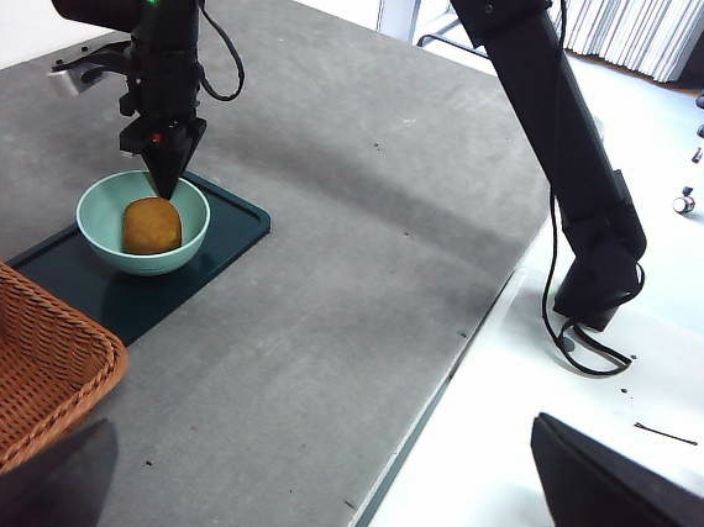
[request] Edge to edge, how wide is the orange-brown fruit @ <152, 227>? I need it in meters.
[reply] 0.054 meters.
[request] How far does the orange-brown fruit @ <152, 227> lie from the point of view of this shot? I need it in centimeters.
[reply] 53.6 centimeters.
